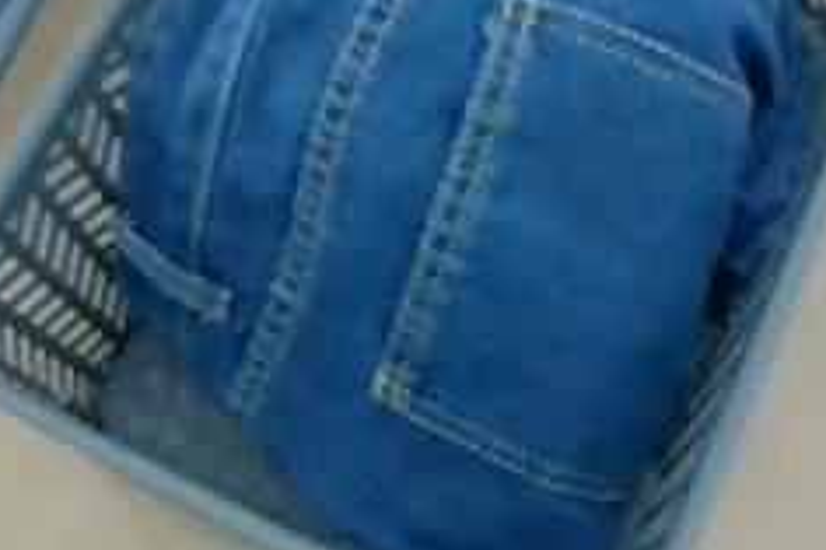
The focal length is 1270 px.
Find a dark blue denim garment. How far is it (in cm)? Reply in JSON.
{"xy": [467, 141], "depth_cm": 35.0}
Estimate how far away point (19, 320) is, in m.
0.39
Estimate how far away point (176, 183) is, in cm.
38.8
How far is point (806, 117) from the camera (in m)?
0.39
